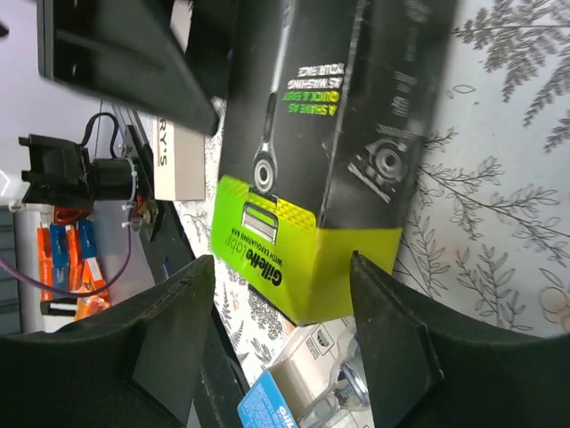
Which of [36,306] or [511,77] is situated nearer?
[511,77]

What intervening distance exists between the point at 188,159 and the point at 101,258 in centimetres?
60.2

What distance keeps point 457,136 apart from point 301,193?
7.4 cm

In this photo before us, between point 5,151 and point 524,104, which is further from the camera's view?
point 5,151

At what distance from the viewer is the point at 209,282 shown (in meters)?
0.140

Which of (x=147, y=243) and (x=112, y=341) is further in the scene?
(x=147, y=243)

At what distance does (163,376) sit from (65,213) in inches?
35.07

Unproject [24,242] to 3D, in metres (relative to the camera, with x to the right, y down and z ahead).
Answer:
(-1.680, 0.156, 2.228)

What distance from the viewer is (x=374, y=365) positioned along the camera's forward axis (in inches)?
4.36

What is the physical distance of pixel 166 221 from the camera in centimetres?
45.8

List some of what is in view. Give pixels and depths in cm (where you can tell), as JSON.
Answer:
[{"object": "box", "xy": [329, 152], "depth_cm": 13.4}, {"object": "blister pack", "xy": [303, 402]}]

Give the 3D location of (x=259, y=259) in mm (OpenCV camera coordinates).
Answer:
(-13, 20, 173)

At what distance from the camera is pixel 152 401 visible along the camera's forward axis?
0.081m

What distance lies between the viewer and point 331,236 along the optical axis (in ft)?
0.465

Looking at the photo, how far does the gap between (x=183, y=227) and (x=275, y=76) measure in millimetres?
279

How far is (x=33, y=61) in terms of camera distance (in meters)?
0.615

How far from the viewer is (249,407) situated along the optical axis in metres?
0.265

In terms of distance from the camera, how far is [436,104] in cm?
16.0
